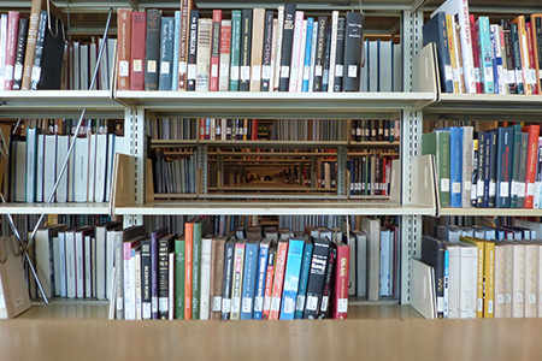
Tell me the distance between the camera and the red book located at column 188, row 268. Answer in centimeters. Round it. Approximately 145cm.
What's your best estimate of how long the green book located at column 196, row 271 is? Answer in centimeters. Round it. Approximately 28cm.
Tell me the actual length of the white book located at column 278, row 47. Answer in centimeters. Round it. Approximately 24cm.
